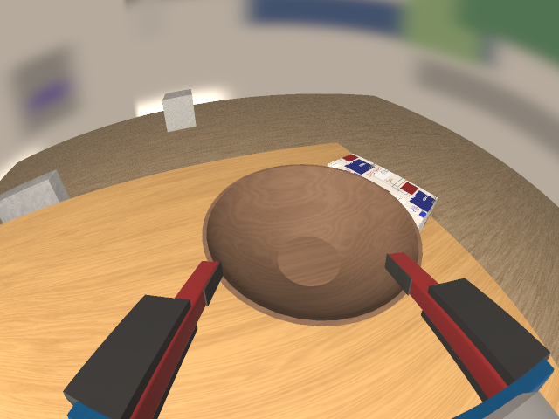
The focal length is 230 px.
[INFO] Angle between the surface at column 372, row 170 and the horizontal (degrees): 0°
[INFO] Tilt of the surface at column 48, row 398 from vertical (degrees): 90°
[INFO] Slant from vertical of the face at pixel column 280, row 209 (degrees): 51°
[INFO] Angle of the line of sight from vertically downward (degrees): 51°
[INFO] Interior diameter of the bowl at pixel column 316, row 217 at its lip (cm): 24 cm
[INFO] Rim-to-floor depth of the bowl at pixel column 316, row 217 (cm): 7 cm
